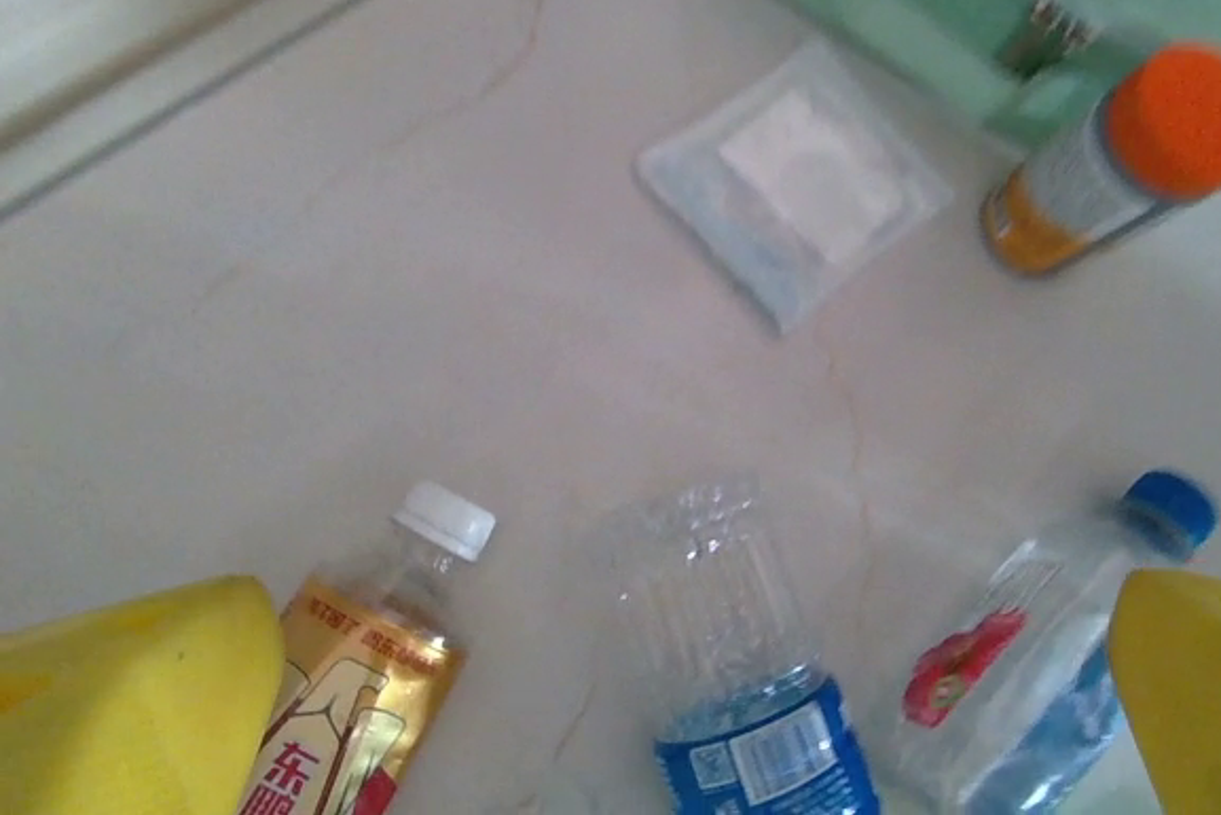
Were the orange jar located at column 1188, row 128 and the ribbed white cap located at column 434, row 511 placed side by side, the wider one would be the orange jar.
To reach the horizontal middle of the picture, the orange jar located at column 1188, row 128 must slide left.
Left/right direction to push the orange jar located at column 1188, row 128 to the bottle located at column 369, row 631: left.
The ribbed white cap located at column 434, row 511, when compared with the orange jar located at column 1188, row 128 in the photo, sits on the left.
